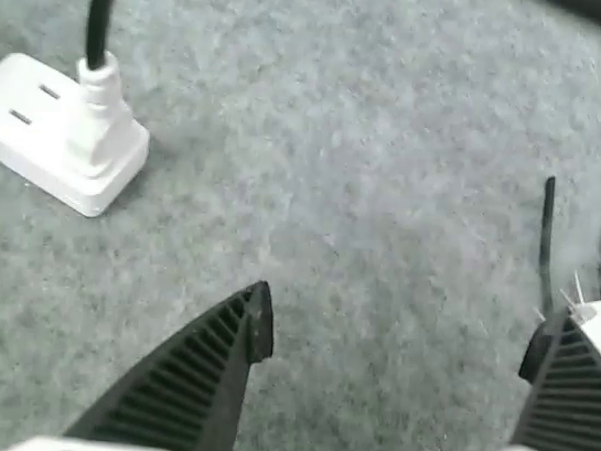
the plug at column 104, row 113 distance to camera (centimeters): 13.5
deeper object, pixel column 337, row 289 vs pixel column 29, row 167: pixel column 337, row 289
distance between pixel column 532, row 260 and the plug at column 104, row 113 (centimeters): 18.0
